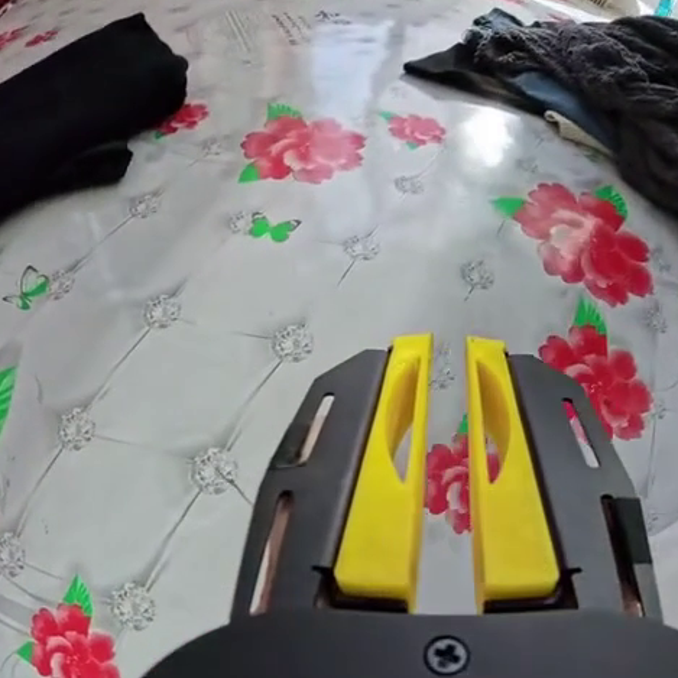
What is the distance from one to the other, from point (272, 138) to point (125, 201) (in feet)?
0.544

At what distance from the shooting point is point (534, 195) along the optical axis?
402 millimetres

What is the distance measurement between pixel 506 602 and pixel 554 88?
26.03 inches

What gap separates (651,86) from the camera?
37.9cm

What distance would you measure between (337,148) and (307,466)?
1.312ft

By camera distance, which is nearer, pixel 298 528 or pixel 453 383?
pixel 298 528

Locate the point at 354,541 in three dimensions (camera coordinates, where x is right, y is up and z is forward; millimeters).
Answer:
(1, -36, 69)

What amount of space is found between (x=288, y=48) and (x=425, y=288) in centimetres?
47.8

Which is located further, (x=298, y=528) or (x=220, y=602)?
(x=220, y=602)

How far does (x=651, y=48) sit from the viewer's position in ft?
1.379

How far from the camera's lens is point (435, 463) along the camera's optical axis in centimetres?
26.9

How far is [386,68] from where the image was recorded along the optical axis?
0.522 meters

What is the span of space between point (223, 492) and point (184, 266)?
0.595 feet

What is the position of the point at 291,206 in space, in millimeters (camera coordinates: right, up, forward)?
(-47, 121, 368)

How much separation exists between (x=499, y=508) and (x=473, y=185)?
403mm

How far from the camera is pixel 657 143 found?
38.7 centimetres

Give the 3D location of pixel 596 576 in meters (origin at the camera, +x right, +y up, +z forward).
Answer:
(0.041, -0.041, 0.052)

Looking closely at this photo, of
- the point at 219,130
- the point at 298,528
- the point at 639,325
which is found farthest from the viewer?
the point at 219,130

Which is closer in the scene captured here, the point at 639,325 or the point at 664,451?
the point at 664,451

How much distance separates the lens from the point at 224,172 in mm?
381

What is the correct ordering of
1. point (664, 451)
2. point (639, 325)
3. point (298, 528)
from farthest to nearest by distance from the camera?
1. point (639, 325)
2. point (664, 451)
3. point (298, 528)

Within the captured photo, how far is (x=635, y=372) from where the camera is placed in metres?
0.305

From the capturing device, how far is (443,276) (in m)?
0.340
